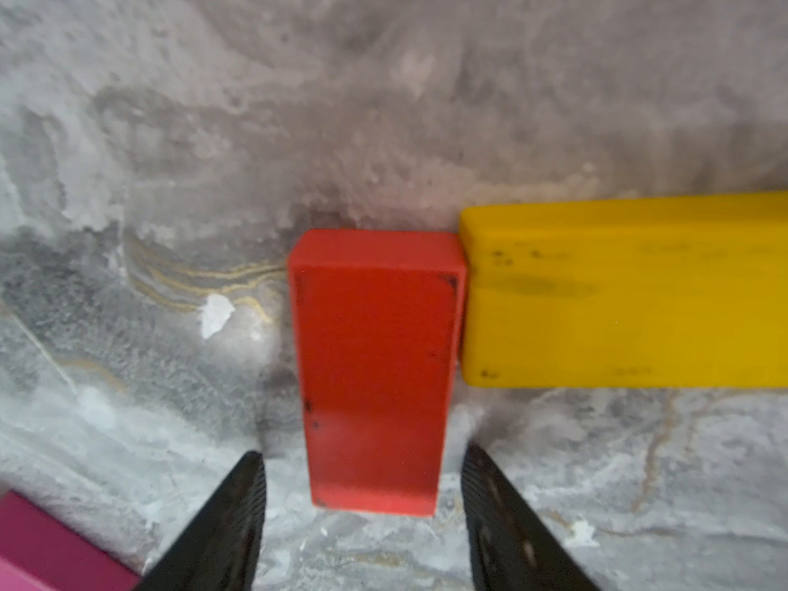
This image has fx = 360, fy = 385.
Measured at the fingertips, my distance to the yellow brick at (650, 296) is 3 in.
